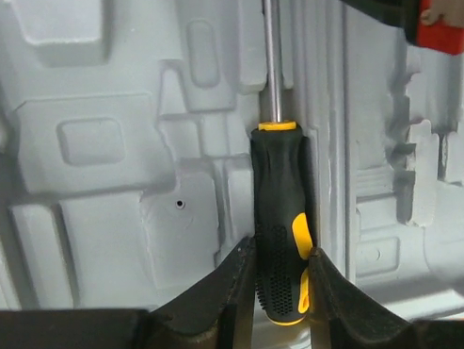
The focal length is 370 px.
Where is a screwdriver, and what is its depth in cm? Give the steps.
Location: (282, 237)
Edges: (251, 152), (301, 150)
Apparent size = sqrt((301 - 251)^2 + (152 - 150)^2) = 50 px
Physical size ≈ 1.8 cm
Depth = focal length * physical size / apparent size = 370 * 1.8 / 50 = 13.3 cm
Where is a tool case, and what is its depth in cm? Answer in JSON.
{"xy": [120, 87], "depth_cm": 12.2}
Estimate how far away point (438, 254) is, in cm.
18.5
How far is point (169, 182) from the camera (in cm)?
12.9
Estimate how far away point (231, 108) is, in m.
0.133
